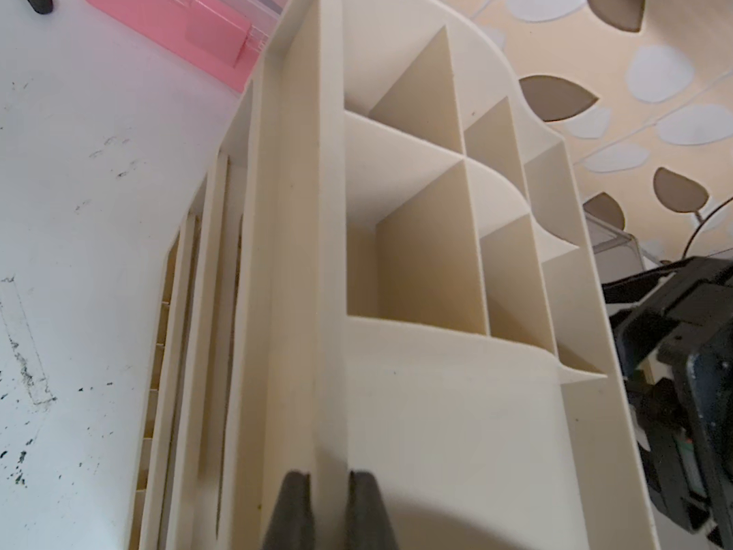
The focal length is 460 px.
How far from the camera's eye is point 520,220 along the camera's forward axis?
0.200 metres

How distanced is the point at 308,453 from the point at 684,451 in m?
0.187

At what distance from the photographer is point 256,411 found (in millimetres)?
125

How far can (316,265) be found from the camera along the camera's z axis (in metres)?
0.110

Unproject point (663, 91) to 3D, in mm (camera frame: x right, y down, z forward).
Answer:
(351, -206, 557)

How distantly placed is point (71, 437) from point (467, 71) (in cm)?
32.0

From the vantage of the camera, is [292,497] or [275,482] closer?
[292,497]

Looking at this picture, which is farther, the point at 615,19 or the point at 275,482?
the point at 615,19

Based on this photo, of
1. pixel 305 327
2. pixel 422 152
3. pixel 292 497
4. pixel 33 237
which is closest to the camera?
pixel 292 497

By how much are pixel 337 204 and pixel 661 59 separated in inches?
22.52

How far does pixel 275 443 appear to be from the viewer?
0.116 m

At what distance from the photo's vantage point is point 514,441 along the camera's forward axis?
0.617 feet

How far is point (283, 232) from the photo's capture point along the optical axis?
0.438 feet

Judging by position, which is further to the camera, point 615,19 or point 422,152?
point 615,19

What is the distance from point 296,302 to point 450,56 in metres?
0.119

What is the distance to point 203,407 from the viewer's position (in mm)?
166

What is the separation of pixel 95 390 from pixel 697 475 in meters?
0.344

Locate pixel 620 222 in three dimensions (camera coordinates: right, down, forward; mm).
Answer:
(406, -82, 768)

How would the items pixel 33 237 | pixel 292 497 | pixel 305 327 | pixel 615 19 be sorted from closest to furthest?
pixel 292 497, pixel 305 327, pixel 33 237, pixel 615 19

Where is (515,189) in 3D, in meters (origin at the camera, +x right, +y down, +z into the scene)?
(0.059, -0.033, 0.187)

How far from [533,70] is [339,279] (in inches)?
21.67

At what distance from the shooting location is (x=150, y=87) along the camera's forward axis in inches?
15.44

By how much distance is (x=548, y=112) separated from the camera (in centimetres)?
60.9
